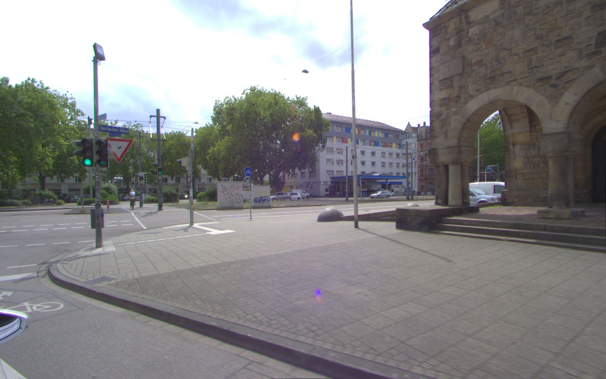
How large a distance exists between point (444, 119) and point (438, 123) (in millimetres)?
288

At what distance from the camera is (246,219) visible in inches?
673

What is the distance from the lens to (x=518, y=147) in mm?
13251

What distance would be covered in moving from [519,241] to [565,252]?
0.93 m

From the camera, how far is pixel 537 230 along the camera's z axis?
7197mm

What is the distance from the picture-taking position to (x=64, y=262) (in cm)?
693

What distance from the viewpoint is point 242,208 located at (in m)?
25.5

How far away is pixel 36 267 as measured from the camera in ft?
22.7

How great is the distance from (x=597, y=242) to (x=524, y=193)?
777cm

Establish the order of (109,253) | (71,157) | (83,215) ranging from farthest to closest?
(71,157) → (83,215) → (109,253)

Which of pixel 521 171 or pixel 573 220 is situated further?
pixel 521 171

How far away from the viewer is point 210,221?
1676 cm

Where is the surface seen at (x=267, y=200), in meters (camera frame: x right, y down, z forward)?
(-3.13, 0.43, 27.24)

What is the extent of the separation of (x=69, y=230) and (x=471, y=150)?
1599 centimetres

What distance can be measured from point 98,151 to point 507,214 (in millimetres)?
12686

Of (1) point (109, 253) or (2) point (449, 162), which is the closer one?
(1) point (109, 253)

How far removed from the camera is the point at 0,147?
36.7 m

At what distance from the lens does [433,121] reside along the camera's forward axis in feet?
34.8

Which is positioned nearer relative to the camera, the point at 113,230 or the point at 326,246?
the point at 326,246

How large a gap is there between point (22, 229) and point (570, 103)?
1994 cm

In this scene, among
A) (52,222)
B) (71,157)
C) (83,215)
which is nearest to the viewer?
(52,222)

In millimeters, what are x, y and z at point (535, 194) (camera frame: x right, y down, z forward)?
(9508, -34, 12675)

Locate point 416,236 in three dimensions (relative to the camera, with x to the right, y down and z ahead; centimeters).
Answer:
(309, 107, 847)
